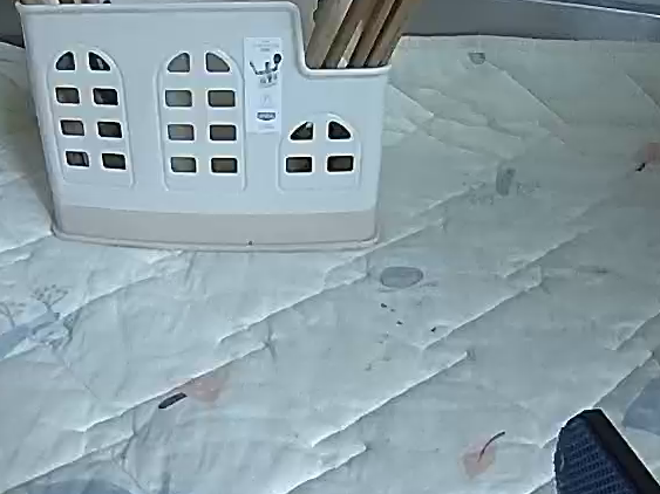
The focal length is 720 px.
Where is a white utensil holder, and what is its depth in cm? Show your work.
Pixel: (188, 123)
Opposite edges: (35, 111), (382, 111)
Size in the image = 382 - 35 = 347 px
Actual size ~ 18.8 cm
Depth = focal length * actual size / size in the image = 720 * 18.8 / 347 = 39.0 cm
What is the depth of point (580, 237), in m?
0.413
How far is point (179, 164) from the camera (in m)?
0.386
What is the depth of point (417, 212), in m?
0.442
